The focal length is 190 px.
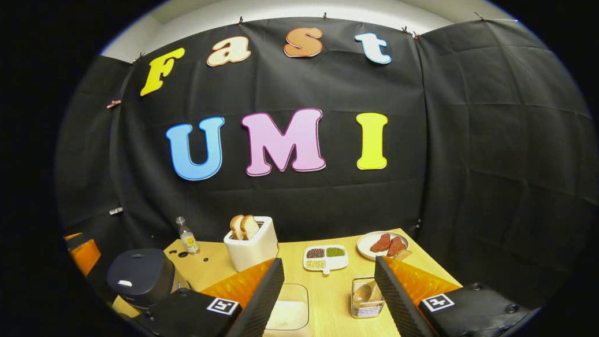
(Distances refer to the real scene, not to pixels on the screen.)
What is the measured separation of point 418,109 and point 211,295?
3.845 feet

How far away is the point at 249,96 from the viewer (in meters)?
0.782

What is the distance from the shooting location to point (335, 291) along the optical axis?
0.418 m

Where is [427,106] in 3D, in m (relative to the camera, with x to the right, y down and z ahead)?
(0.737, -0.442, 0.859)

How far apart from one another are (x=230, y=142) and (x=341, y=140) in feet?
1.674

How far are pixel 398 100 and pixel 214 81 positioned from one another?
0.953m

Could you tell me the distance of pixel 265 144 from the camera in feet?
2.692

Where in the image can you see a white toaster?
(251, 243)

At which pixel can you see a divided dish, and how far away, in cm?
(326, 258), 59.3 cm

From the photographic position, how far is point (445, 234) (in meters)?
0.737

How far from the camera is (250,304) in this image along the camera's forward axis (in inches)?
2.75

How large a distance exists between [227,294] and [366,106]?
950 millimetres

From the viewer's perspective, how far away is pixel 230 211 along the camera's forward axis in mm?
839

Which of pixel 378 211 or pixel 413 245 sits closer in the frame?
pixel 413 245

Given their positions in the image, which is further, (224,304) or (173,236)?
(173,236)

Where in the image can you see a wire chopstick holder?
[368,304]

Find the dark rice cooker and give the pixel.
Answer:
(141,275)

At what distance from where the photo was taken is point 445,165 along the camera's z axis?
777 millimetres

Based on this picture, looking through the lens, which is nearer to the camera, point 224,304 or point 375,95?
point 224,304

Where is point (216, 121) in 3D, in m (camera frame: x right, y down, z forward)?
(-0.392, -0.247, 0.782)

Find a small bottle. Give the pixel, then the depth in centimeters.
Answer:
[188,236], 63.7 centimeters

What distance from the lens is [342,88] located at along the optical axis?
814 millimetres

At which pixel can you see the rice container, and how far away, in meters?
(287,314), 0.336 meters
